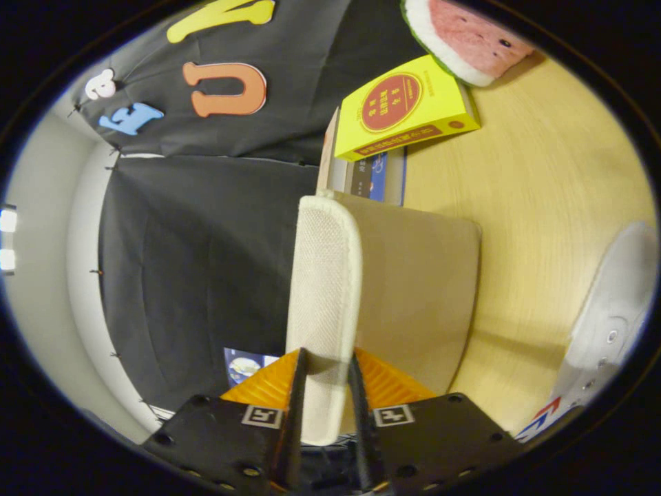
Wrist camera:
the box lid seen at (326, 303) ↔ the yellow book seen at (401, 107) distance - 31 centimeters.
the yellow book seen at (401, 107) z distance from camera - 24 centimeters.
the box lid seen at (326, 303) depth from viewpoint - 13 centimeters.
